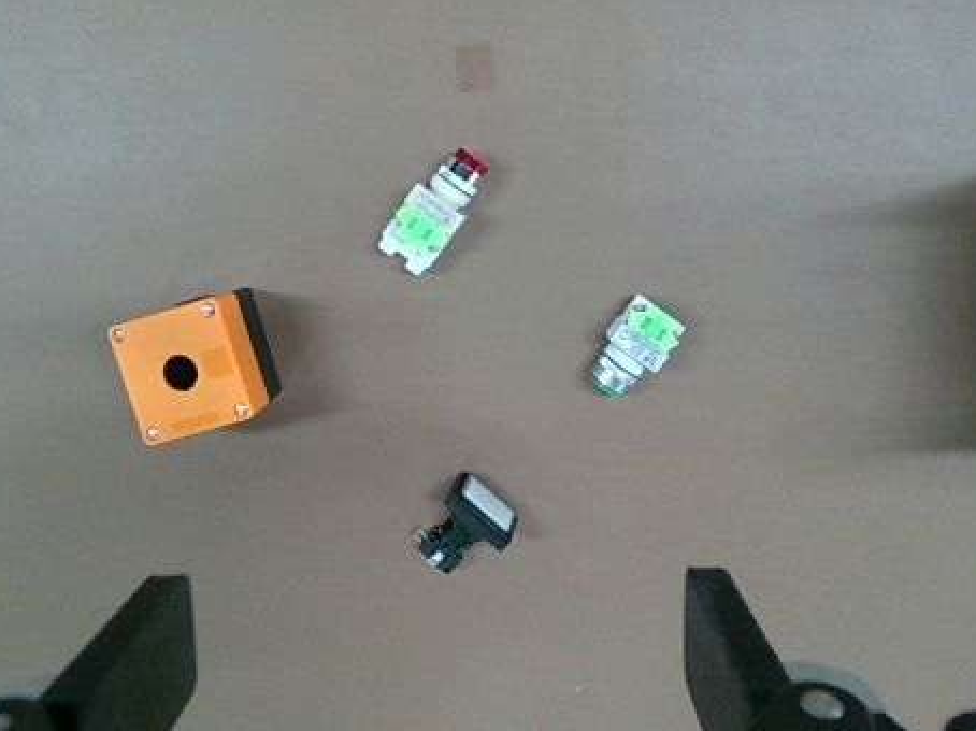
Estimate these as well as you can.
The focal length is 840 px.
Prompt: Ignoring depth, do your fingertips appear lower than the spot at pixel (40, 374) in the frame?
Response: yes

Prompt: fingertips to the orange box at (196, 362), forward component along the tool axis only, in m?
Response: 0.324

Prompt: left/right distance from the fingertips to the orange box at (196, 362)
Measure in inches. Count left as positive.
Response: +6.6

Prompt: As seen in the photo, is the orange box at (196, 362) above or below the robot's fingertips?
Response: above

